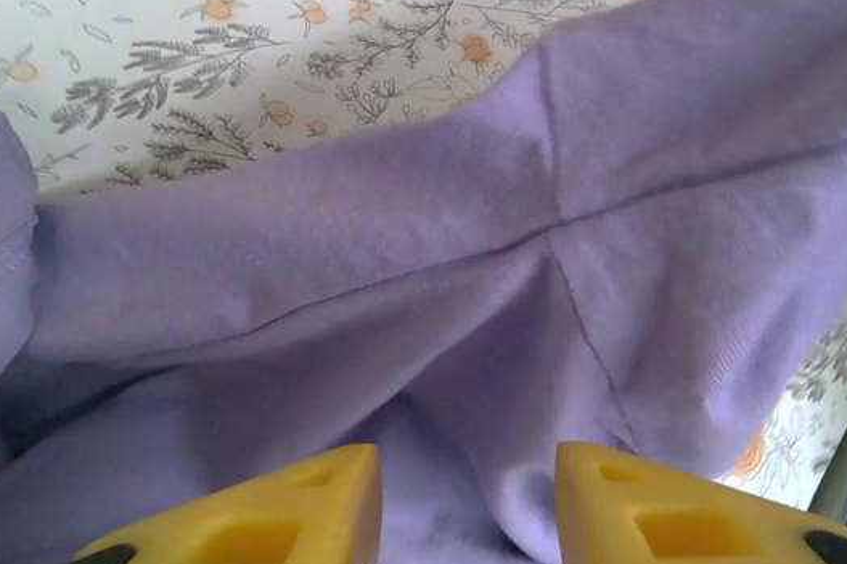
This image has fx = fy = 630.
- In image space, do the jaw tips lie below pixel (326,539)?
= no
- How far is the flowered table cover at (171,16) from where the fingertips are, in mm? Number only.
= 271
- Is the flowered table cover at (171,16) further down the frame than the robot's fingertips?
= no
